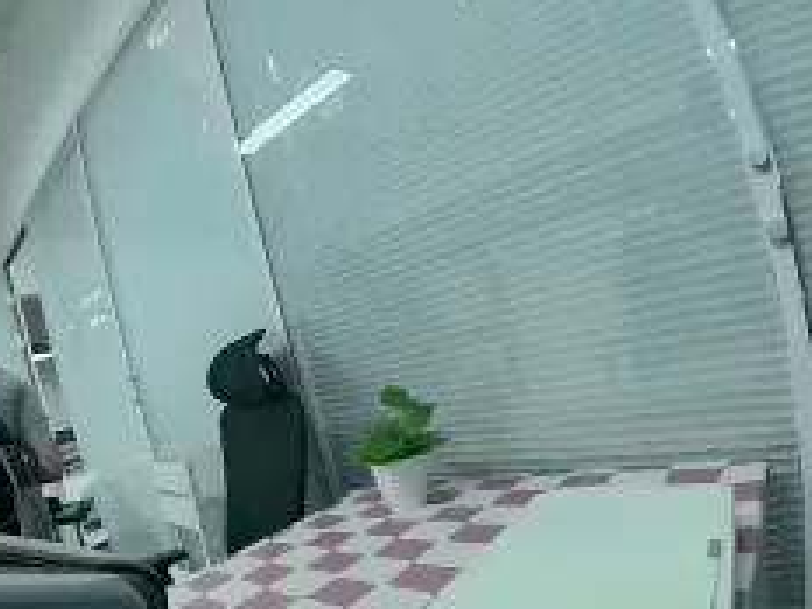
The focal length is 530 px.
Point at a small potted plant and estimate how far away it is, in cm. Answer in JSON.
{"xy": [400, 439], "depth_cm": 93.5}
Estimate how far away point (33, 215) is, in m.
2.735
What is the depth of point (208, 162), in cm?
146.5
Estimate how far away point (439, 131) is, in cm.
96.0
